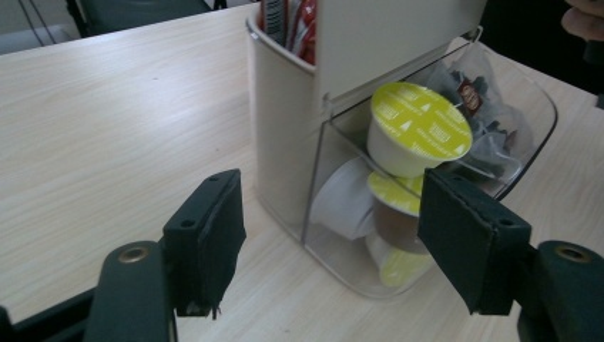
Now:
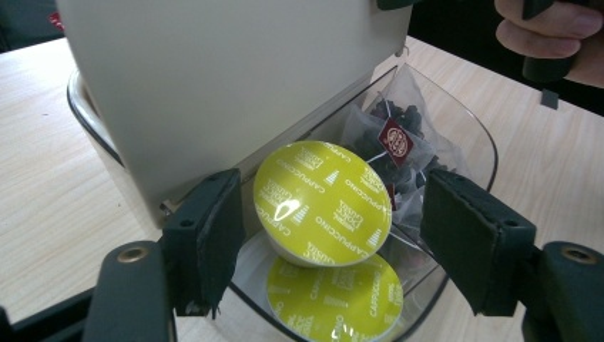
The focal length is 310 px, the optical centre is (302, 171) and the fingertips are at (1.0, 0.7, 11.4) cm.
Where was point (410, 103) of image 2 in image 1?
[479, 75]
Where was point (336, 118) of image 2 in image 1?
[420, 75]
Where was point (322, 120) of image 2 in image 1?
[412, 73]
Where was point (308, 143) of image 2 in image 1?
[405, 84]
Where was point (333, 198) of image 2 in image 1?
[428, 119]
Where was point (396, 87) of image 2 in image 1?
[468, 61]
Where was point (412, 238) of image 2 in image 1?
[484, 169]
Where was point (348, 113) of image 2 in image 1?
[429, 73]
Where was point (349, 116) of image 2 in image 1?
[431, 75]
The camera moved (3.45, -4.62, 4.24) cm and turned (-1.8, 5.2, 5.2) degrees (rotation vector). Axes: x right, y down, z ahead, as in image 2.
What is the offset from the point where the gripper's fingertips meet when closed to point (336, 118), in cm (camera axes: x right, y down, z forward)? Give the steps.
Match in image 1: (420, 75)
Lens distortion: small
Corrected for the turn = (420, 75) rotated by (1.8, -5.2, -5.2) degrees = (381, 58)
Shift in y = 58 − 118 = -60 px
Pixels from centre = 58 − 171 = -113 px
Depth = (focal length × move down − pixels from centre × move ahead) ÷ shift = (310 × (-4.62) − (-113) × 4.24) ÷ (-60) = (-1432.2 − (-479.12)) ÷ (-60) = -953.08 ÷ (-60) = 15.9 cm
Right of the camera = (x − centre x) × depth ÷ focal length = (336 − 302) × 15.9 ÷ 310 = 1.7 cm
Down from the camera = (y − centre y) × depth ÷ focal length = (118 − 171) × 15.9 ÷ 310 = -2.7 cm
Offset = (right, down, depth) − fingertips = (1.7, -2.7, 15.9) − (1.0, 0.7, 11.4) = (0.7, -3.4, 4.5) cm
Between the fingers? no
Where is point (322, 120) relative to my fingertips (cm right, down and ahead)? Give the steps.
Match in image 1: (412, 73)
Lens distortion: small
Corrected for the turn = (412, 73) rotated by (1.8, -5.2, -5.2) degrees = (373, 57)
Shift in y = 57 − 120 = -63 px
Pixels from centre = 57 − 171 = -114 px
Depth = (focal length × move down − pixels from centre × move ahead) ÷ shift = (310 × (-4.62) − (-114) × 4.24) ÷ (-63) = (-1432.2 − (-483.36)) ÷ (-63) = -948.84 ÷ (-63) = 15.1 cm
Right of the camera = (x − centre x) × depth ÷ focal length = (322 − 302) × 15.1 ÷ 310 = 1.0 cm
Down from the camera = (y − centre y) × depth ÷ focal length = (120 − 171) × 15.1 ÷ 310 = -2.5 cm
Offset = (right, down, depth) − fingertips = (1.0, -2.5, 15.1) − (1.0, 0.7, 11.4) = (0.0, -3.2, 3.7) cm
Between the fingers? no
